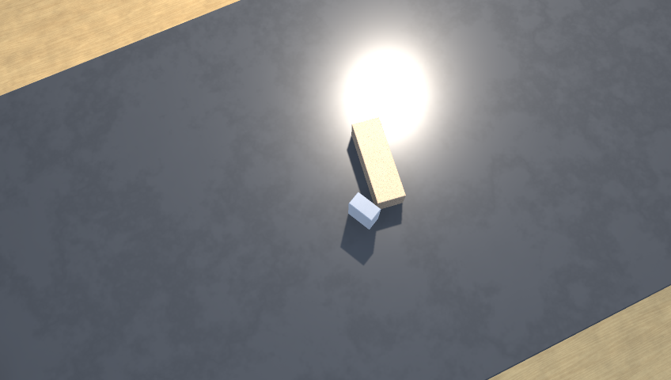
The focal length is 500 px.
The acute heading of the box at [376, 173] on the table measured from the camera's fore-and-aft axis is 14 degrees.
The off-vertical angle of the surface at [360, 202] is 90 degrees.
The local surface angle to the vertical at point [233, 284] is 90 degrees.
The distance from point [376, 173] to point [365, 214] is 6.8 cm.
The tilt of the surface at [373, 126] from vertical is 90 degrees.
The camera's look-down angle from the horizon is 74 degrees.
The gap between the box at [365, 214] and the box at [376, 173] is 0.8 cm.
